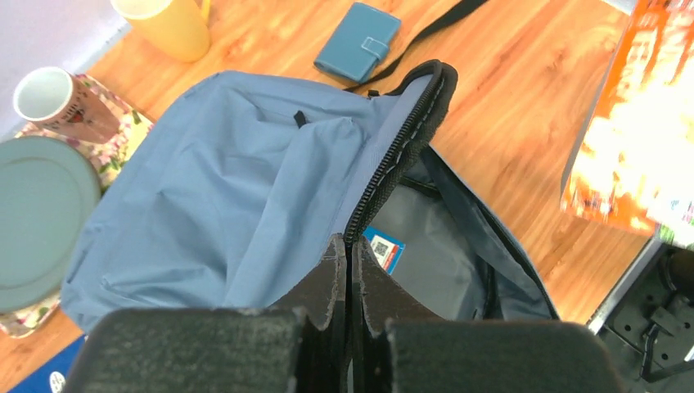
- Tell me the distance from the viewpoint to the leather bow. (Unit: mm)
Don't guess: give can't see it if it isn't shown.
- can't see it
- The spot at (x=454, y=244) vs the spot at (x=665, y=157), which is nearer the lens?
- the spot at (x=665, y=157)
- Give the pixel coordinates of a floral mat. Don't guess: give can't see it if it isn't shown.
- (x=122, y=139)
